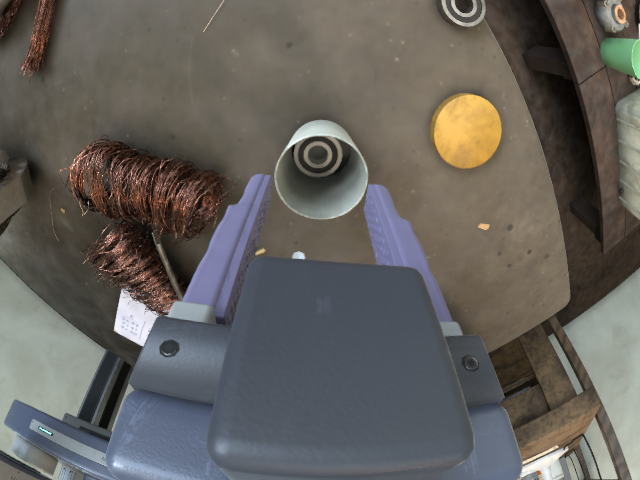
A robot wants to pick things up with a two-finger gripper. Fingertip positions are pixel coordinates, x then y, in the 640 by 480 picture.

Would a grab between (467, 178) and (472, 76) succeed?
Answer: Yes

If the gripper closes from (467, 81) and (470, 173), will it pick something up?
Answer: Yes

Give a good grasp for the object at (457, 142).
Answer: [[440, 172], [488, 87]]

